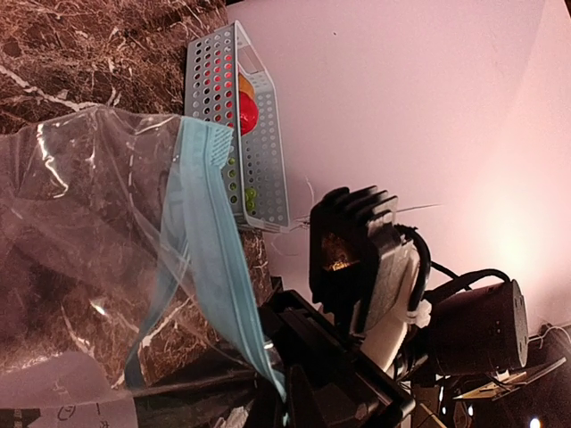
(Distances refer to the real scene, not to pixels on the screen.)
Operator: Compute the norm of the vector from point (224, 42) to point (369, 341).
Robot: about 392 mm
Operator: Is the distance from the camera to point (401, 125) greater than the distance to point (43, 191)?
Robot: yes
Operator: Less than 900 mm between the lens and point (401, 64)?
Robot: yes
Operator: Report the depth value at point (224, 42).
Robot: about 368 mm
Operator: Is it point (517, 118) or point (369, 341) that's farther from the camera?
Robot: point (517, 118)
Operator: I'd like the distance from the camera to point (187, 334).
Robot: about 321 mm
Operator: Measure the straight-line distance from point (187, 334) to point (43, 191).
Robot: about 224 mm
